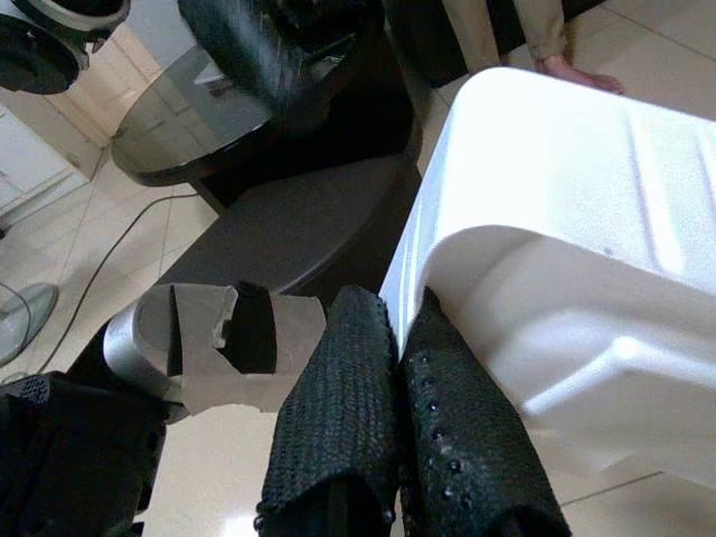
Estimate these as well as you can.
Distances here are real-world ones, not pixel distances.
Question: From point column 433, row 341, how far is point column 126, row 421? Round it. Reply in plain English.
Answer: The actual distance between point column 433, row 341 and point column 126, row 421 is close to 0.25 m.

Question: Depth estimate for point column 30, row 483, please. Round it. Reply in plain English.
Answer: In camera coordinates, point column 30, row 483 has a depth of 0.20 m.

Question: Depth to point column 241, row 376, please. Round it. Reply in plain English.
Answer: Point column 241, row 376 appears at a camera distance of 0.29 m.

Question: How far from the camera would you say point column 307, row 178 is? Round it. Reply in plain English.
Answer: Measured from the camera, point column 307, row 178 is 0.88 m away.

